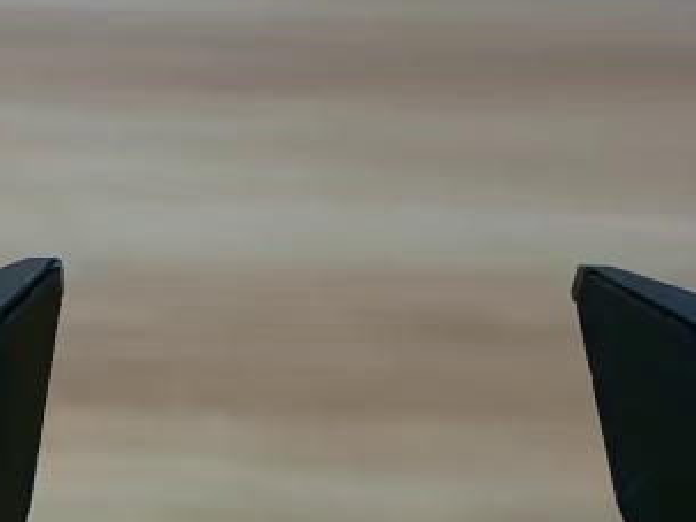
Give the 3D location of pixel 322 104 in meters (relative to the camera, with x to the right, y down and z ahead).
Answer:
(-0.011, -0.063, 0.368)

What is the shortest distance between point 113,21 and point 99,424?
0.229 metres

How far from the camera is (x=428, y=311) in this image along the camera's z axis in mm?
287

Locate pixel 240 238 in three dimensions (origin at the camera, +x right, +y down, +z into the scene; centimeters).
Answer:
(-3.7, -0.8, 30.4)

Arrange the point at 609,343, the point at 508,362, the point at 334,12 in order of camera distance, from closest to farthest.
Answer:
the point at 609,343, the point at 508,362, the point at 334,12

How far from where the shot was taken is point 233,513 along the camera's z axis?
0.747ft

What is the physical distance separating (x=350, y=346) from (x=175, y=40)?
191 mm

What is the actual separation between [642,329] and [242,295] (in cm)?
18.2

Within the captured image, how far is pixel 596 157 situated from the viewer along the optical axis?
1.190 ft

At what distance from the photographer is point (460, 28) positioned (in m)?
0.423

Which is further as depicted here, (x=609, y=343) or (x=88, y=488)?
(x=88, y=488)

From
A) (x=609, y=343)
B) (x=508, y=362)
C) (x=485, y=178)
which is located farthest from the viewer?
(x=485, y=178)

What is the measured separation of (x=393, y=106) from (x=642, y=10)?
0.157m

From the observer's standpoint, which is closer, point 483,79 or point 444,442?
point 444,442

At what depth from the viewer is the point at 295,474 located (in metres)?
0.238

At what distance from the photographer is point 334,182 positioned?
33.0cm

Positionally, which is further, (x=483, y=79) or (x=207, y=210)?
(x=483, y=79)

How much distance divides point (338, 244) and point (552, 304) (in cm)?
7.1

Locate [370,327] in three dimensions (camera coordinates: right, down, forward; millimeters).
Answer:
(7, 20, 279)

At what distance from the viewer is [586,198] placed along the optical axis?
343mm

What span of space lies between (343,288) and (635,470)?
0.180 metres

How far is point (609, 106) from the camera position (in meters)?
0.388

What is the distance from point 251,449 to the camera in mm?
242
